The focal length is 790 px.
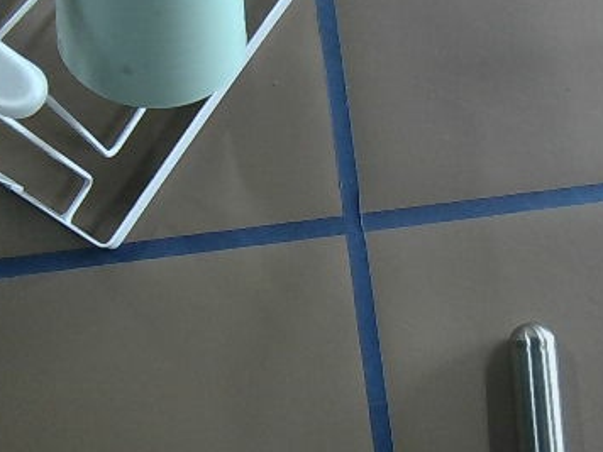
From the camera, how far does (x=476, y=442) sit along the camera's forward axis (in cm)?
39.0

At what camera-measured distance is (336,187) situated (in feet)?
1.343

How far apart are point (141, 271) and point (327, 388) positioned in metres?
0.111

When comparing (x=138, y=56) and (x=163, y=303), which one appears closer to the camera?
(x=138, y=56)

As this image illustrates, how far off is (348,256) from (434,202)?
0.175ft

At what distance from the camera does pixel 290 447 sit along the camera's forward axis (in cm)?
39.4

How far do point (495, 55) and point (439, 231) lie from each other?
0.326 ft

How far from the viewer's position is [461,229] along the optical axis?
0.404 meters

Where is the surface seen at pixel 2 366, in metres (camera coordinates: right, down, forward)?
(-0.147, 0.070, 0.405)

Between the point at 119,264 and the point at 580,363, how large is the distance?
24.1 cm

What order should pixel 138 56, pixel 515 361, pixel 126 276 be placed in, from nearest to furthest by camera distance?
pixel 138 56 → pixel 515 361 → pixel 126 276

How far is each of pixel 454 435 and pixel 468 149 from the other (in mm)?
148

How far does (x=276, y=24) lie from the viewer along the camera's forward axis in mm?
421

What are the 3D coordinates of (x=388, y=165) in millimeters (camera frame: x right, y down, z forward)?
(46, -32, 410)

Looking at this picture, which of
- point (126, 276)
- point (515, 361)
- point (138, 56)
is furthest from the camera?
point (126, 276)

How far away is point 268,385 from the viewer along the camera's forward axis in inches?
15.69

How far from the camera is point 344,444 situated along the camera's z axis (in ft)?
1.290

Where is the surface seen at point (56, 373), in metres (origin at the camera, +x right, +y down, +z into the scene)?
(-0.121, 0.074, 0.404)

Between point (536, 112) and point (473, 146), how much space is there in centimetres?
3.9

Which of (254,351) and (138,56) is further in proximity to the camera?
(254,351)

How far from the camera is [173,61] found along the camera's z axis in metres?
0.305

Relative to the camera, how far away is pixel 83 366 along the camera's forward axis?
0.403 m
